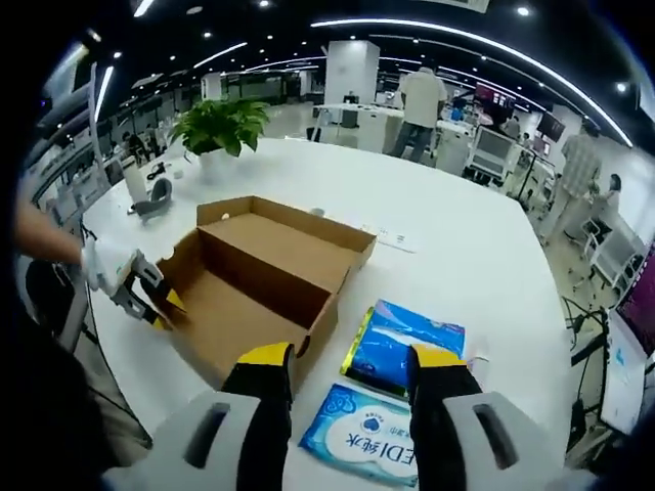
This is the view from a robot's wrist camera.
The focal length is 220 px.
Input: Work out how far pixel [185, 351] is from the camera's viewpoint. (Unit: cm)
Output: 24.6 centimeters.
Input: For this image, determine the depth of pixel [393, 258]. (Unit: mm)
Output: 429 millimeters.
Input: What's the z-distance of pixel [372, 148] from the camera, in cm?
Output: 289.5 centimeters.
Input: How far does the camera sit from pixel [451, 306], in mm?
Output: 346 millimeters.
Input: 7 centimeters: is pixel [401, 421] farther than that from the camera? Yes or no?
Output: Yes.
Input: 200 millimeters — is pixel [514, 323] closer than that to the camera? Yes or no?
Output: No.
